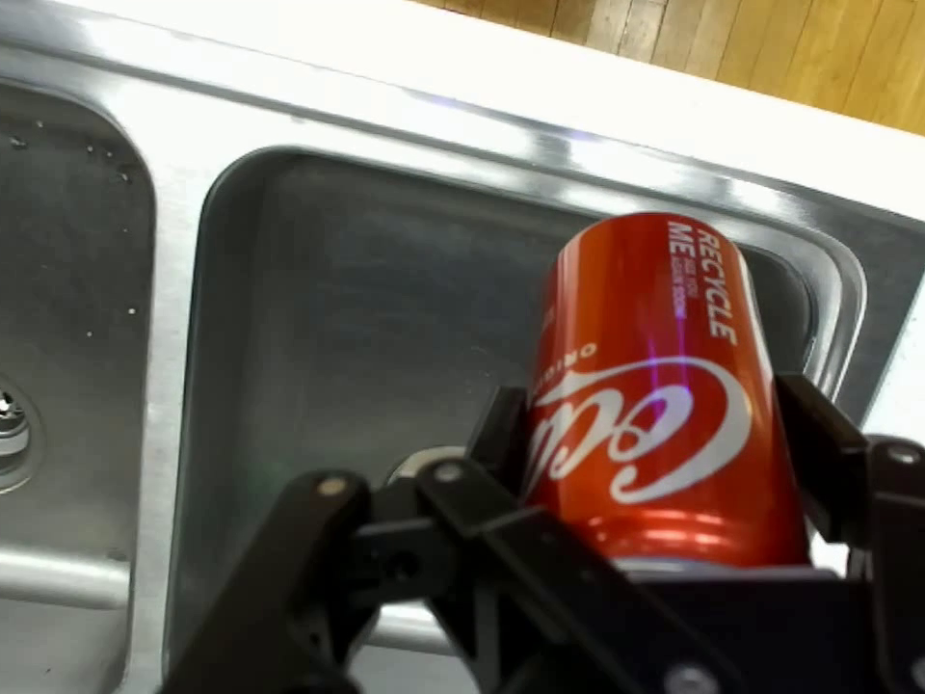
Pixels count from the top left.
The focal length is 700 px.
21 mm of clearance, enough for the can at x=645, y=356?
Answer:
nope
